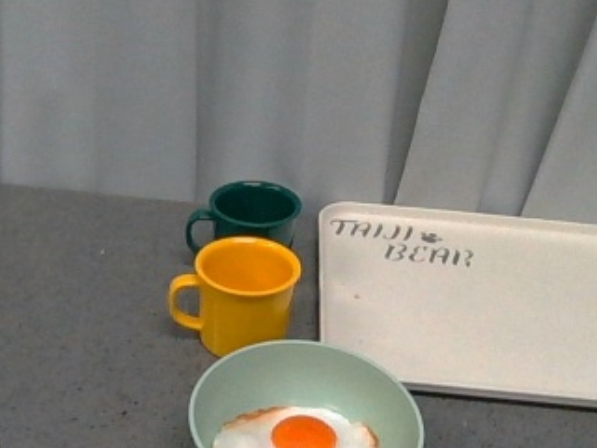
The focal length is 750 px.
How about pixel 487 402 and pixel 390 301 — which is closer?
pixel 487 402

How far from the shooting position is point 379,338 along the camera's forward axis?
1.928 ft

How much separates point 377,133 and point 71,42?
0.979 feet

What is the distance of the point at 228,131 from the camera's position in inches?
29.10

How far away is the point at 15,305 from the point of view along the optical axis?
585 millimetres

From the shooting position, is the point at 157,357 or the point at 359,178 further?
the point at 359,178

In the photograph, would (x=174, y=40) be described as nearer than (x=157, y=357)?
No

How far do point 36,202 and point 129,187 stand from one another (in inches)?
3.77

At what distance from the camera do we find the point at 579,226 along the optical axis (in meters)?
0.766

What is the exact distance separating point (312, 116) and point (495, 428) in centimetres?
33.8

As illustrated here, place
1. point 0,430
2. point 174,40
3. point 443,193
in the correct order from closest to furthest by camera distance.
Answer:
point 0,430 < point 174,40 < point 443,193

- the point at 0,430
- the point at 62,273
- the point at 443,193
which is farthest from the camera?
the point at 443,193

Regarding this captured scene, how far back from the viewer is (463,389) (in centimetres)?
53.2

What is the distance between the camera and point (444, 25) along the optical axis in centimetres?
66.7

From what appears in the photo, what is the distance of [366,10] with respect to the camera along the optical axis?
666 mm

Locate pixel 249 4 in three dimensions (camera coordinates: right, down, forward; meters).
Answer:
(-0.045, -0.194, 0.683)

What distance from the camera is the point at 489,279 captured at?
2.253 ft

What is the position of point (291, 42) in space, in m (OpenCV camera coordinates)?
(-0.007, -0.163, 0.693)

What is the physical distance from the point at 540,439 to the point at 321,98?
358 millimetres

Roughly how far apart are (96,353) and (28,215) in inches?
9.41

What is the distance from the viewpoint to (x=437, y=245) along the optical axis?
730 mm

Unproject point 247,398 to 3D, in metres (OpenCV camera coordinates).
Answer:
(-0.033, 0.112, 0.469)

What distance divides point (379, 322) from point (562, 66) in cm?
29.4
